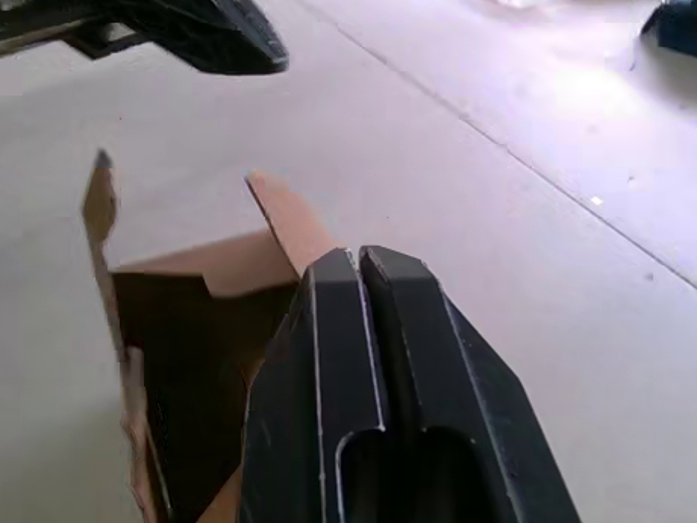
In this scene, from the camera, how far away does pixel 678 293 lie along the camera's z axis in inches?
10.19

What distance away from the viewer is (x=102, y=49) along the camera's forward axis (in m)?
0.21

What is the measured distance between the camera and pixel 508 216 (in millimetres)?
299

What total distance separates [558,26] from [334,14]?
0.18m

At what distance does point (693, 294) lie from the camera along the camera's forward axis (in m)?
0.26

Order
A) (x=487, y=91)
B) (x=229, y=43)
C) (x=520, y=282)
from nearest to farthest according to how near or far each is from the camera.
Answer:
(x=229, y=43)
(x=520, y=282)
(x=487, y=91)

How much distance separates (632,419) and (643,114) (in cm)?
21.6

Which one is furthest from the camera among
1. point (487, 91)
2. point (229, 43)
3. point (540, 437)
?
point (487, 91)

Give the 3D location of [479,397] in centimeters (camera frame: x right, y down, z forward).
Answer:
(1.4, 1.4, 6.4)

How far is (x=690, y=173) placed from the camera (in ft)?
1.03

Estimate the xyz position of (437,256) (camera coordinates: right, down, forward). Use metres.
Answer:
(0.041, -0.002, 0.281)

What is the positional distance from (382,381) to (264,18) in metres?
0.16

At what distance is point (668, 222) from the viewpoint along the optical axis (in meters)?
0.29

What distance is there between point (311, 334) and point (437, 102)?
0.34 metres

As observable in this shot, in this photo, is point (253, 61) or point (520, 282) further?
point (520, 282)

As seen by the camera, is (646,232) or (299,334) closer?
(299,334)

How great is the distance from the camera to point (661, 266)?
270 millimetres

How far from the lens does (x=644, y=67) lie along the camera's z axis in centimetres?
40.2

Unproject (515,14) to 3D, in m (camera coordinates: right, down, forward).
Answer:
(0.132, -0.195, 0.467)

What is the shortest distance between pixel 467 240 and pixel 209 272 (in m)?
0.14

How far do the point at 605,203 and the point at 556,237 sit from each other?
0.04 m

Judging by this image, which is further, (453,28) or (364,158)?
(453,28)

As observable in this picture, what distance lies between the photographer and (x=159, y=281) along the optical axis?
18.5 centimetres
